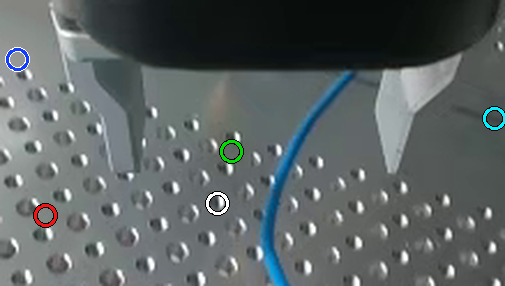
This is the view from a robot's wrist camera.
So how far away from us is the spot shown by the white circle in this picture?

29.5 cm.

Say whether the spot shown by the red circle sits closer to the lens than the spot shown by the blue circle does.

Yes.

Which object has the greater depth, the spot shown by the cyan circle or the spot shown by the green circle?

The spot shown by the cyan circle.

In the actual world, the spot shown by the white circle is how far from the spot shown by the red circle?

7.1 cm.

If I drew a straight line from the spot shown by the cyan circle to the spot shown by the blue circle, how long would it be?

24.6 cm.

